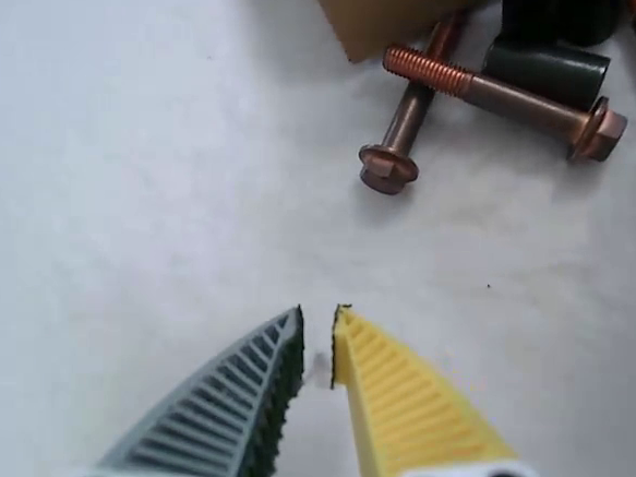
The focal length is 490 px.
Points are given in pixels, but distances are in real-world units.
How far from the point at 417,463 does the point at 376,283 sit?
0.078m

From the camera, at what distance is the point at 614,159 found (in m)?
0.147

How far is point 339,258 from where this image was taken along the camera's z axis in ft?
0.549

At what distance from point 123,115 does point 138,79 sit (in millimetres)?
18

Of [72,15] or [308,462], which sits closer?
[308,462]

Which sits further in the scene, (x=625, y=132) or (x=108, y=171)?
(x=108, y=171)

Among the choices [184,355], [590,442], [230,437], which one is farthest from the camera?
[184,355]

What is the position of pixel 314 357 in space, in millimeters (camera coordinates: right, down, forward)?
(-1, 39, 161)

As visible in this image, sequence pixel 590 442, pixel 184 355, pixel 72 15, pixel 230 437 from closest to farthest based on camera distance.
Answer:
pixel 230 437 → pixel 590 442 → pixel 184 355 → pixel 72 15

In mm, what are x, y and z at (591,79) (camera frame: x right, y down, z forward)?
(79, -46, 141)

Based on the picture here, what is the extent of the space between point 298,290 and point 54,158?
0.138 m

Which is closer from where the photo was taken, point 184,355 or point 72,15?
point 184,355

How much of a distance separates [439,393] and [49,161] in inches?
8.09

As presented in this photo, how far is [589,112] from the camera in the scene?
142 millimetres

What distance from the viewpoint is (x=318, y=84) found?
0.189 meters

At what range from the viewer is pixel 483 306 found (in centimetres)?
14.7

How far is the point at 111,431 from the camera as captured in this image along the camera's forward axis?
0.179 meters

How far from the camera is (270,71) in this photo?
19.9cm

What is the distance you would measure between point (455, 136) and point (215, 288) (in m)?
0.100

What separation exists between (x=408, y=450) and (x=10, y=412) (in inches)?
6.97

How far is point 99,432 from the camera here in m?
0.181

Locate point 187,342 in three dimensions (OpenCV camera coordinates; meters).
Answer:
(-0.047, 0.037, 0.178)

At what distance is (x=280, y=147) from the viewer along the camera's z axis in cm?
18.7
